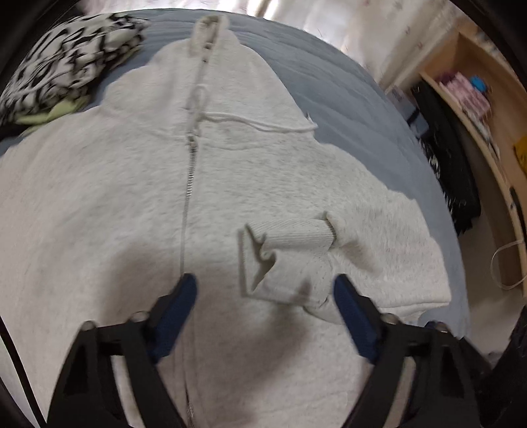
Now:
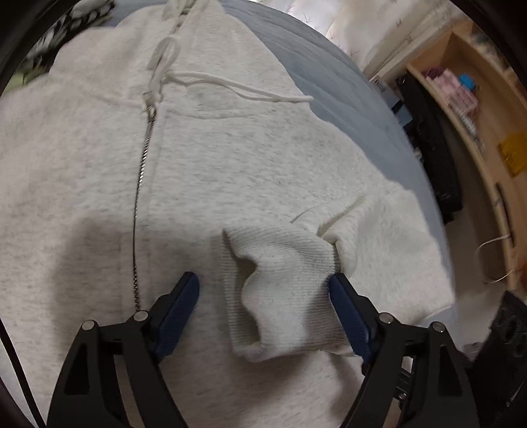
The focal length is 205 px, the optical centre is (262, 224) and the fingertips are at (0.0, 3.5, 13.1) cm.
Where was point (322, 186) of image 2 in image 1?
[323, 198]
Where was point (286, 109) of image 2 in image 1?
[293, 138]
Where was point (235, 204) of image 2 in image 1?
[253, 211]
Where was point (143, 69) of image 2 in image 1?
[182, 109]
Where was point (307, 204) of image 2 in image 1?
[310, 213]
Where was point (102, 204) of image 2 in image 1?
[161, 210]
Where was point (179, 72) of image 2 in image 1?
[210, 112]
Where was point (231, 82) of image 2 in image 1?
[250, 120]
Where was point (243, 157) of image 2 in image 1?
[261, 178]
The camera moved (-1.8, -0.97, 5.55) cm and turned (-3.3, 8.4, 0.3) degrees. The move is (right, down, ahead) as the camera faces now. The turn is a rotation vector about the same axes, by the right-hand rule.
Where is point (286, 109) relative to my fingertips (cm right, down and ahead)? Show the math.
In image 1: (293, 138)
Lens distortion: large, but it mostly cancels out here
With the camera's turn undone = (293, 138) rotated by (3.3, -8.4, -0.3) degrees = (263, 125)
Shift in x = 263 - 286 = -23 px
Pixels from centre = 263 - 262 = 1 px
Depth = (focal length * move right - pixels from centre * move ahead) / shift = (205 * (-1.8) - 1 * 5.55) / (-23) = (-369 - 5.55) / (-23) = -374.55 / (-23) = 16.3 cm
Right of the camera ≈ 2.1 cm
Down from the camera ≈ -10.4 cm
Offset = (right, down, depth) - fingertips = (2.1, -10.4, 16.3) - (0.0, 3.5, 13.1) = (2.1, -13.9, 3.2) cm
If I closed now, would that point be between the fingertips? no
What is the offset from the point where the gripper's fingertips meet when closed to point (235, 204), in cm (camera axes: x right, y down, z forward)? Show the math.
In image 1: (253, 211)
Lens distortion: too large to triangulate
Depth by eye ≈ 12.5 cm
Right of the camera = (x - centre x) * depth / focal length = (235 - 262) * 12.5 / 205 = -1.6 cm
Down from the camera = (y - centre y) * depth / focal length = (204 - 224) * 12.5 / 205 = -1.2 cm
Offset = (right, down, depth) - fingertips = (-1.6, -1.2, 12.5) - (0.0, 3.5, 13.1) = (-1.6, -4.7, -0.6) cm
If I closed now, would that point be between the fingertips? no
